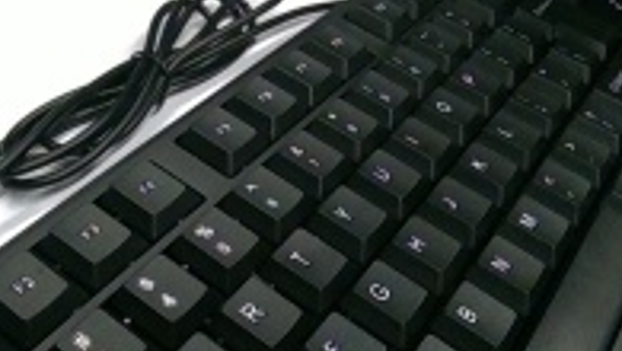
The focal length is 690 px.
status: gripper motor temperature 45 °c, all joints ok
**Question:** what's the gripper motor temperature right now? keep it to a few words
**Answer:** 45 °c

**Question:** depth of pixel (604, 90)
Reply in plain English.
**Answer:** Somewhere near 23.7 centimeters.

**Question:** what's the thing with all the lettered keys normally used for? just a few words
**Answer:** typing on a computer

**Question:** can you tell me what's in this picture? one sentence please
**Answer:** a close-up of a black keyboard with light lettering on its keys, next to a bundled black cable on a white surface.

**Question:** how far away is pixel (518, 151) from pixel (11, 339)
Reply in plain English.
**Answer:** ~14.4 centimeters

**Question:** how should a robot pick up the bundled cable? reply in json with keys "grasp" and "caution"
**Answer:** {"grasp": "close the gripper gently around the middle of the bundle where it's tied", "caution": "don't yank it, since it may be attached to something"}

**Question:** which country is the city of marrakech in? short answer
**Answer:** morocco

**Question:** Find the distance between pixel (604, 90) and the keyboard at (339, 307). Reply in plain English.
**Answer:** approx 13.4 centimeters

